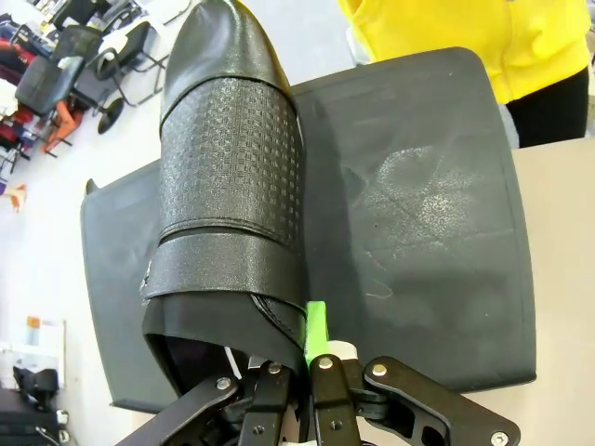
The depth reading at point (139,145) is 210.8 centimeters.
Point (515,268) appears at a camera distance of 19.2 centimeters.
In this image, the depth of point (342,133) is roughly 24.1 centimeters.
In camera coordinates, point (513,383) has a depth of 18.5 centimeters.
